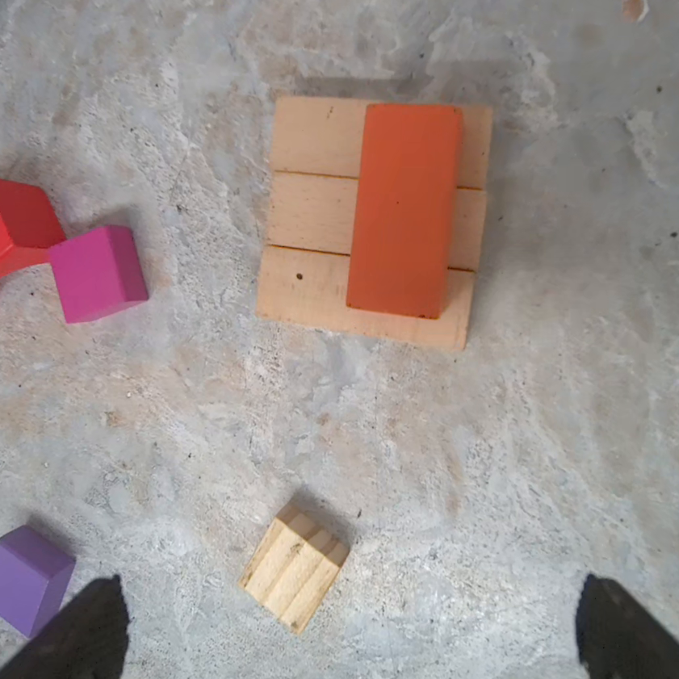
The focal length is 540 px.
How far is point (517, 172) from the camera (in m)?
0.186
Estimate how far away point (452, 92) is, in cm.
19.1
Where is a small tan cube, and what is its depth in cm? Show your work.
Pixel: (296, 567)
Endpoints: (258, 546), (329, 590)
Size in pixels = sqrt((329 - 258)^2 + (590 - 546)^2) = 84 px
Real size: about 2.9 cm
Distance = focal length * real size / size in pixels = 540 * 2.9 / 84 = 18.6 cm
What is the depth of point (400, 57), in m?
0.195
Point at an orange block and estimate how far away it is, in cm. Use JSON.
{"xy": [403, 211], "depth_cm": 16.7}
